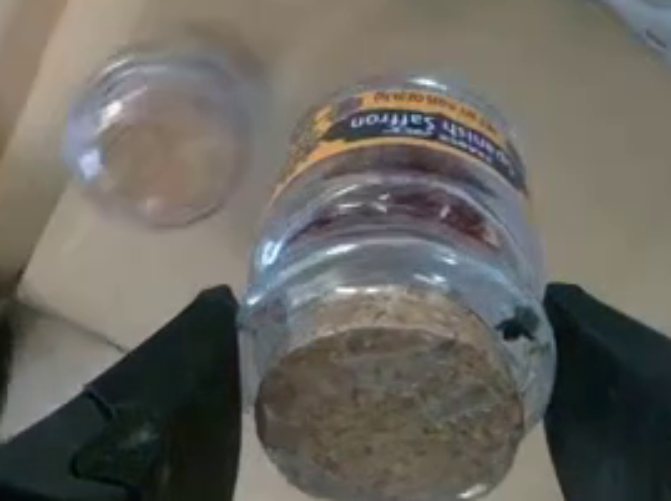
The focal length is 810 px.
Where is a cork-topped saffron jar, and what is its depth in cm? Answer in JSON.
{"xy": [387, 312], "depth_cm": 8.3}
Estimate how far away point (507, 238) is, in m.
0.096
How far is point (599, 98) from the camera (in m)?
0.220
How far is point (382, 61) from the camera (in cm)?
21.8
